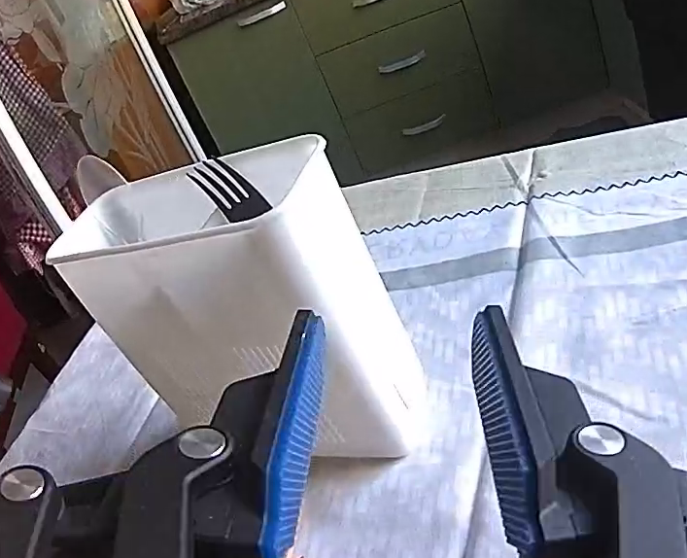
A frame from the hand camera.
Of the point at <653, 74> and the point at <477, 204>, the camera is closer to the point at <477, 204>.
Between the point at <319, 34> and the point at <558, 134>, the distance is 0.82m.
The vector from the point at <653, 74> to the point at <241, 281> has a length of 1.57m.
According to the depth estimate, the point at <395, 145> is 1.91m from the camera.
